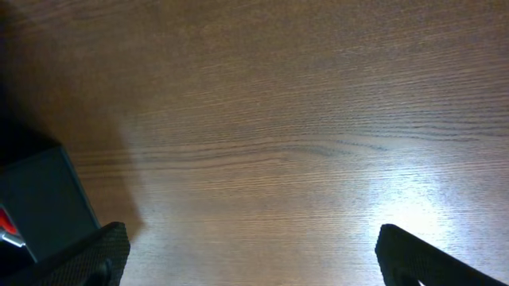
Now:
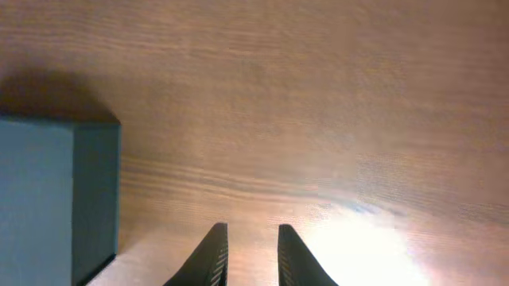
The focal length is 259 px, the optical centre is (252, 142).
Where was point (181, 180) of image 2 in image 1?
[128, 164]
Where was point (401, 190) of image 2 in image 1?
[381, 119]
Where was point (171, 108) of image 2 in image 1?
[86, 90]
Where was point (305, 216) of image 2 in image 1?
[268, 175]
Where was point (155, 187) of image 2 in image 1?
[108, 176]
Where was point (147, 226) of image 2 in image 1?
[117, 213]
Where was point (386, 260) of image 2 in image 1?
[378, 206]
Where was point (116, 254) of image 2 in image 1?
hidden
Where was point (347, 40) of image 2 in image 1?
out of view
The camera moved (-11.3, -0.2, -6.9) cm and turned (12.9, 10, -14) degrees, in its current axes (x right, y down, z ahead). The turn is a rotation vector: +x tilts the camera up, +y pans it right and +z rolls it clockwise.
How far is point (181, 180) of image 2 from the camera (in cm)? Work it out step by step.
In image 1: (128, 164)
Lens distortion: small
Corrected for the turn = (128, 164) rotated by (-12.9, -10, 14) degrees = (52, 188)
Parallax in x = 52 - 181 = -129 px
Pixels from centre = 52 - 252 = -200 px
Depth = (focal length * move right - pixels from centre * move ahead) / parallax = (259 * (-11.3) - (-200) * (-6.9)) / (-129) = (-2926.7 - 1380) / (-129) = -4306.7 / (-129) = 33.4 cm
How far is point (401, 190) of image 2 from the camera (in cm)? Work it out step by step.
In image 1: (381, 119)
Lens distortion: small
Corrected for the turn = (381, 119) rotated by (-12.9, -10, 14) degrees = (325, 202)
Parallax in x = 325 - 401 = -76 px
Pixels from centre = 325 - 252 = 73 px
Depth = (focal length * move right - pixels from centre * move ahead) / parallax = (259 * (-11.3) - 73 * (-6.9)) / (-76) = (-2926.7 - (-503.7)) / (-76) = -2423 / (-76) = 31.9 cm
